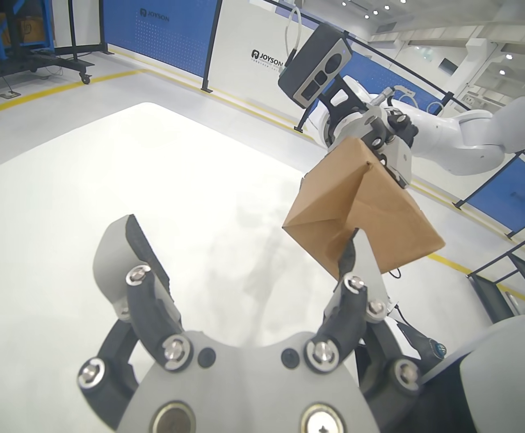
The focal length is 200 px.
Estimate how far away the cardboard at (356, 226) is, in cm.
14.6
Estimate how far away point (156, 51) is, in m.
2.447
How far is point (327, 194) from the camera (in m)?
0.142
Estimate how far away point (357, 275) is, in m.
0.089
